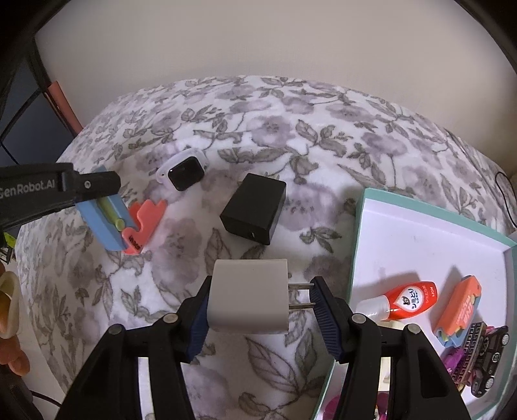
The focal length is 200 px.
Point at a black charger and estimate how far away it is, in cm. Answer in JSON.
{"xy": [250, 215], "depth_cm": 15.2}
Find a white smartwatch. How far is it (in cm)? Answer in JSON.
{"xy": [185, 168], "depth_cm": 19.1}
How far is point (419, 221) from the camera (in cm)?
15.4
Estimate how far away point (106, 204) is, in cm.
11.3
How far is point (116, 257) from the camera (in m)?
0.18
